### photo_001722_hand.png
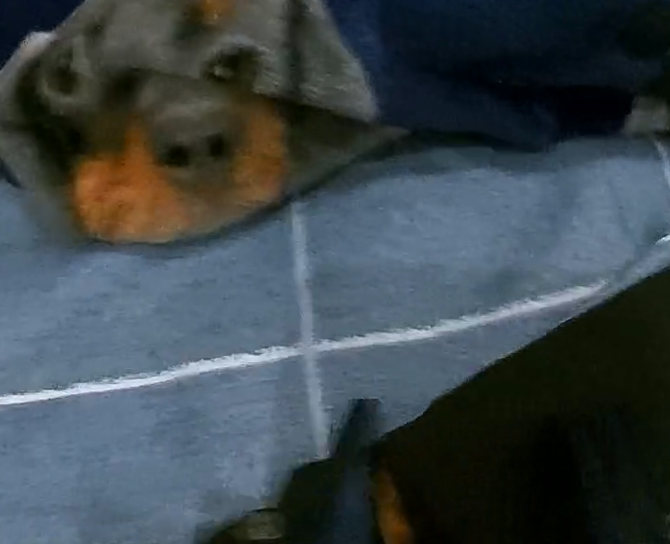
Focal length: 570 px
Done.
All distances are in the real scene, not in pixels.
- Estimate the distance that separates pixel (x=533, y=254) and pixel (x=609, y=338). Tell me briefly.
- ~3.4 cm
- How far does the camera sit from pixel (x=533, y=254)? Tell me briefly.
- Depth: 14.4 cm.
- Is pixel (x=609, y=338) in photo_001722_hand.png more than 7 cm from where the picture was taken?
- Yep.
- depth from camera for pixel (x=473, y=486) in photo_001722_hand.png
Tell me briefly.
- 10.7 cm, roughly.
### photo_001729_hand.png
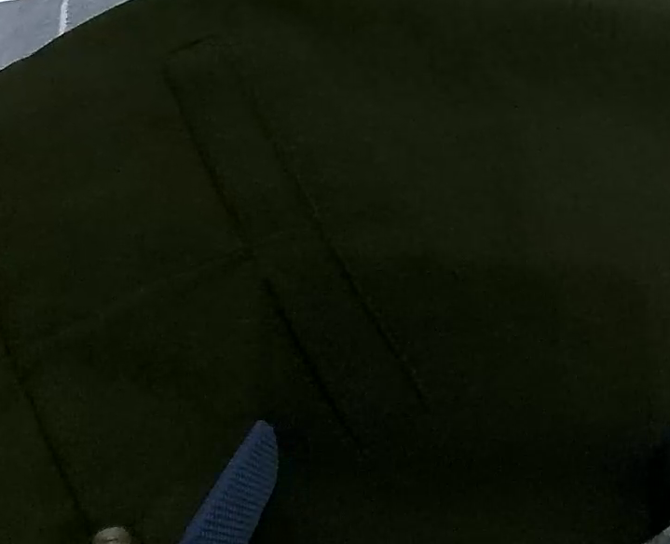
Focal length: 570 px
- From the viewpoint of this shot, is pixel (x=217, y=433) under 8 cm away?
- Nope.
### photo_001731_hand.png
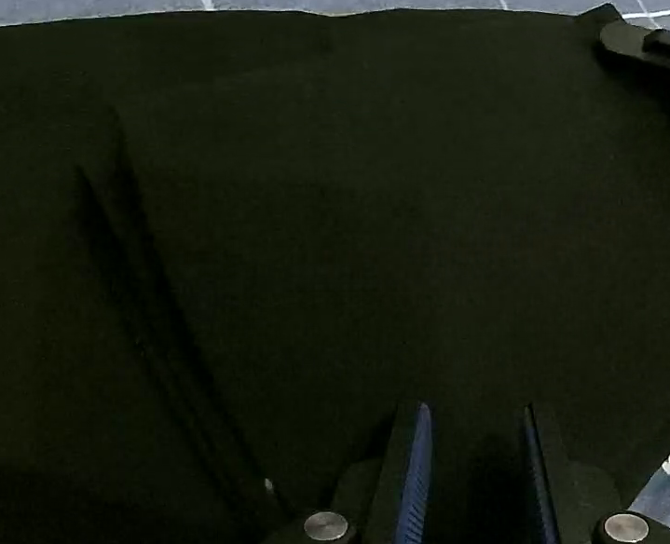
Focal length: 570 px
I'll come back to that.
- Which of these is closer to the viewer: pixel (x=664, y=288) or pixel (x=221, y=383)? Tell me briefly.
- It's pixel (x=221, y=383).
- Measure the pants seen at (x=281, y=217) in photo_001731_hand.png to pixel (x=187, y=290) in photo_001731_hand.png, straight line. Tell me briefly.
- The distance is about 2.8 cm.
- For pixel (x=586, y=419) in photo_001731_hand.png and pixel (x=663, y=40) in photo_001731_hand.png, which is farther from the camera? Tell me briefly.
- Pixel (x=663, y=40) in photo_001731_hand.png, it's more distant.
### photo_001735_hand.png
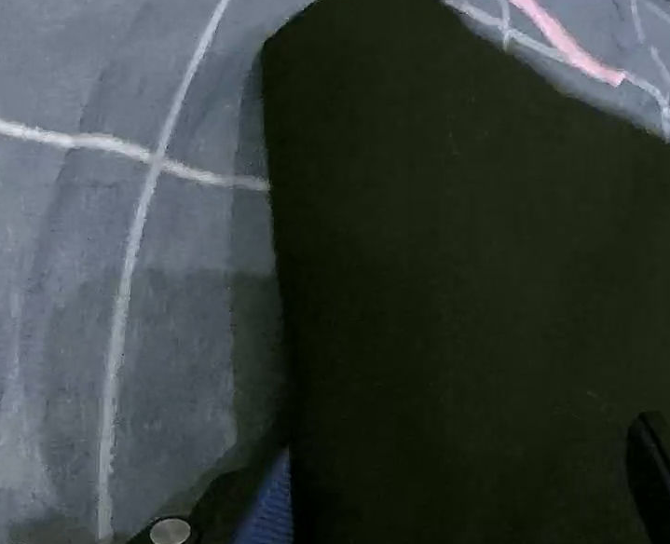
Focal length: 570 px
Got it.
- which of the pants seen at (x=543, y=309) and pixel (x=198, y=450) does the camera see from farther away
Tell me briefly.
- The pants seen at (x=543, y=309), it's more distant.
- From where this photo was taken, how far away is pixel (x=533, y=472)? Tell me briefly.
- 13.2 cm from the camera.
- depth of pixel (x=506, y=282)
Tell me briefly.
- Close to 15.1 cm.
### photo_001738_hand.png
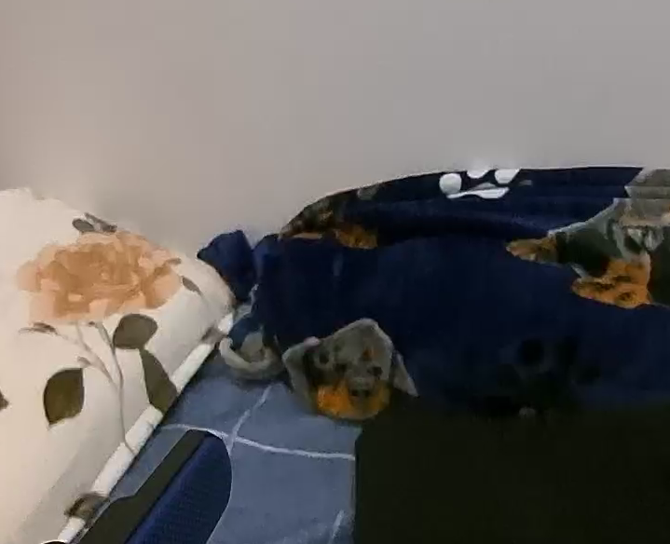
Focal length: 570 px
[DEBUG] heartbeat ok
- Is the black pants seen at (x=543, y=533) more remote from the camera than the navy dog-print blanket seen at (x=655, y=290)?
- Nope.
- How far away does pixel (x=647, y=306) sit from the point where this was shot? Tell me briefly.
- 39.4 cm, roughly.
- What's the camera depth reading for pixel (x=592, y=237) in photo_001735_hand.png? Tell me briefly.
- Approximately 17.1 cm.
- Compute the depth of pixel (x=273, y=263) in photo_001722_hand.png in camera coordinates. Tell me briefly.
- 15.3 cm.
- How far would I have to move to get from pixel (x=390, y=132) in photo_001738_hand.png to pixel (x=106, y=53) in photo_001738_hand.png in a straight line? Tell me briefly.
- I get 35.8 cm.
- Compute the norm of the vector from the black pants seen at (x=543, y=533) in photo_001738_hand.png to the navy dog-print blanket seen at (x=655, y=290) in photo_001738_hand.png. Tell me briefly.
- roughly 21.0 cm
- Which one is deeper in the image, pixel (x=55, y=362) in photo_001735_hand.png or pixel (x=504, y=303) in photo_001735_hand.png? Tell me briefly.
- That would be pixel (x=504, y=303) in photo_001735_hand.png.
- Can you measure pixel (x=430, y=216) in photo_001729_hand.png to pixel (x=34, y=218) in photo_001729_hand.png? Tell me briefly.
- Approximately 10.5 cm.
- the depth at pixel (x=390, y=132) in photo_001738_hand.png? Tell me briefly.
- Roughly 56.5 cm from the viewpoint.
